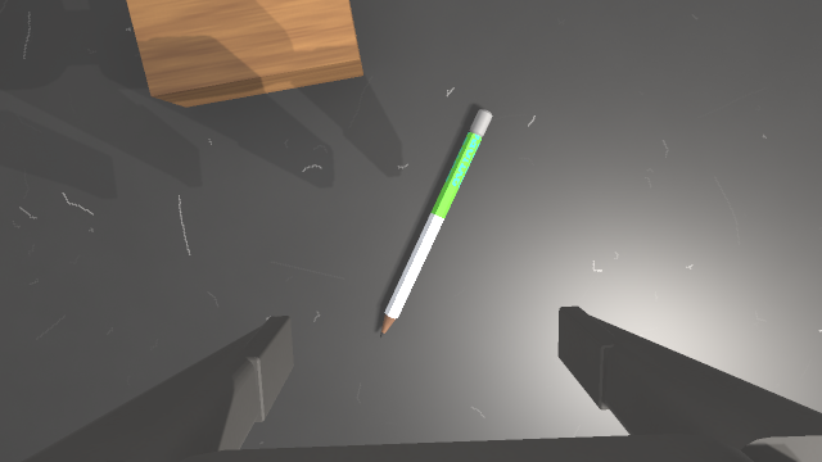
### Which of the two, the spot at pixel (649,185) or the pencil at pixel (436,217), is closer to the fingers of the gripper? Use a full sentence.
From the fingertips, the nearer of the spot at pixel (649,185) and the pencil at pixel (436,217) is the pencil at pixel (436,217).

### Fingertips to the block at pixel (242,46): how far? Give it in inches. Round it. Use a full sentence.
Right now, the block at pixel (242,46) is 5 in from the gripper tips.

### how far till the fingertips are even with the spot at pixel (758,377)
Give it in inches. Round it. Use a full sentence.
Along where the gripper points, the separation between its tips and the spot at pixel (758,377) is 4 in.

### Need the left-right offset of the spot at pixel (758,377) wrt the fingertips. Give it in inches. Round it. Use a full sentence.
The off-center distance of the spot at pixel (758,377) from the gripper centerline is 7 in to the right.

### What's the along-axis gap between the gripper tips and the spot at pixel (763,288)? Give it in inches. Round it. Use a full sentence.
The forward offset of the spot at pixel (763,288) from the gripper's fingertips along the gripper's pointing direction is 4 in.

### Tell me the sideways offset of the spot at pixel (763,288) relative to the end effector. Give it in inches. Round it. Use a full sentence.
The lateral move that lines the hand up with the spot at pixel (763,288) is 7 in to the right.

